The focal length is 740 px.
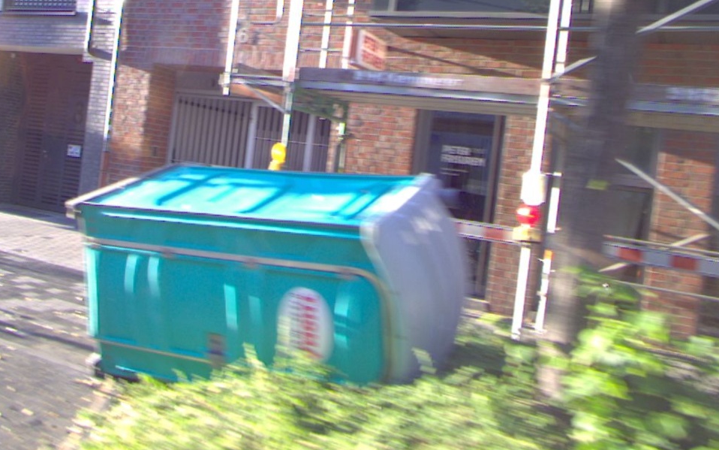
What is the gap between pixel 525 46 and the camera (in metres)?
8.89

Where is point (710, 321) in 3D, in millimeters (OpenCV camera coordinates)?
(4327, 1130, 10069)

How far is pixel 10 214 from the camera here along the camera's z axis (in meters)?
12.4

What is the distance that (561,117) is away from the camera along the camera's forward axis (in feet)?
25.1

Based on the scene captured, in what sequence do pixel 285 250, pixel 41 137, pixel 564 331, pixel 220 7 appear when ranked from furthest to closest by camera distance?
1. pixel 41 137
2. pixel 220 7
3. pixel 564 331
4. pixel 285 250

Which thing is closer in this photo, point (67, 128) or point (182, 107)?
point (182, 107)

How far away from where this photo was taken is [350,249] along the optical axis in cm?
385

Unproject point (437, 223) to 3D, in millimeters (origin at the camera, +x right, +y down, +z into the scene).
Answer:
(433, -15, 4337)

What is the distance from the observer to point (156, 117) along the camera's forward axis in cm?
1119

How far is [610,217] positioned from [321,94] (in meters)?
5.28

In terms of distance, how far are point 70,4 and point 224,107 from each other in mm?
3160

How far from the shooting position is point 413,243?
394 cm

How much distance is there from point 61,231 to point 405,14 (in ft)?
20.6

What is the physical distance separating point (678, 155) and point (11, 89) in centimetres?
1135

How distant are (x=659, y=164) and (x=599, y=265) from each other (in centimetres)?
567

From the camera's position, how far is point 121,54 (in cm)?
1114

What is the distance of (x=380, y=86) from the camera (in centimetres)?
750

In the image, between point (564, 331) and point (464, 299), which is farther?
point (564, 331)

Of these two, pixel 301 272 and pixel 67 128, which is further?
pixel 67 128

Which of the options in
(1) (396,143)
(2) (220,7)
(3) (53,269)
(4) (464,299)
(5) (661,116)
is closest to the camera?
(4) (464,299)

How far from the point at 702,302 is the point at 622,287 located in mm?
5376

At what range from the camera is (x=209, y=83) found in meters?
12.6

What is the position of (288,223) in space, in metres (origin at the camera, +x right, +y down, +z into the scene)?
(-0.38, -0.01, 3.92)
